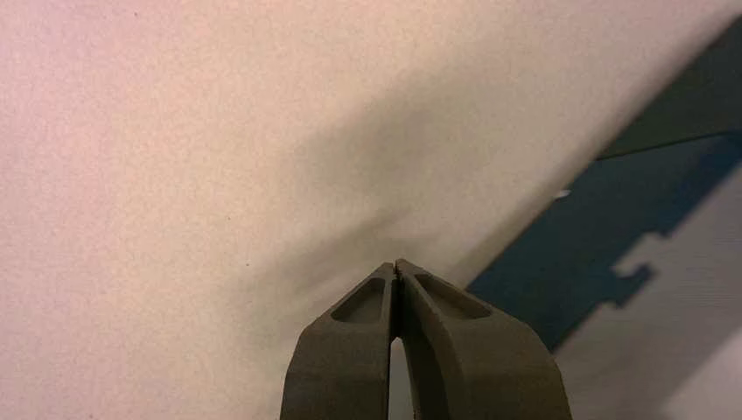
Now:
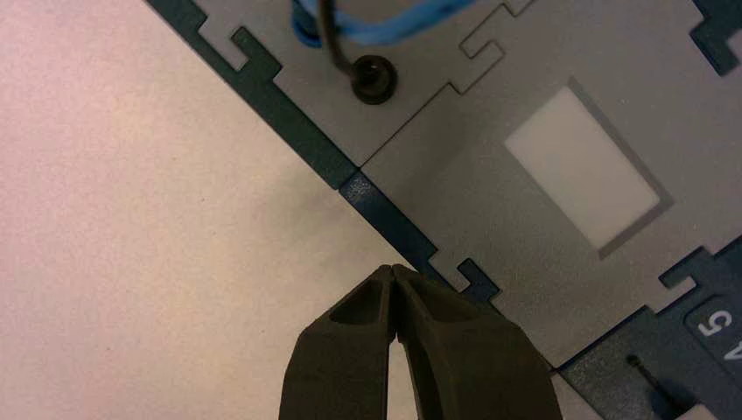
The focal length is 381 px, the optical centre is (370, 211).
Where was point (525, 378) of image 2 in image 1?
on the gripper
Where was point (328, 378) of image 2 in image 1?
on the gripper
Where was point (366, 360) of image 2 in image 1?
on the gripper
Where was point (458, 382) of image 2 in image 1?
on the gripper
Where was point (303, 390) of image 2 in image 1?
on the gripper
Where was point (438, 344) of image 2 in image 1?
on the gripper
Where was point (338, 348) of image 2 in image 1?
on the gripper
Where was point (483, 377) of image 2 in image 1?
on the gripper
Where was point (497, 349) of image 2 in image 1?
on the gripper
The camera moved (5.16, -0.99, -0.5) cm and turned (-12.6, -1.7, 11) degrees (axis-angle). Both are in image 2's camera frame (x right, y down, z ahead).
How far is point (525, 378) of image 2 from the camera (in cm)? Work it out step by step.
In image 1: it moves with the camera, so can't triangulate
Depth ≈ 7.0 cm
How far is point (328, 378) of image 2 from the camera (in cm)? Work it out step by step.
In image 1: it moves with the camera, so can't triangulate
Depth ≈ 7.0 cm
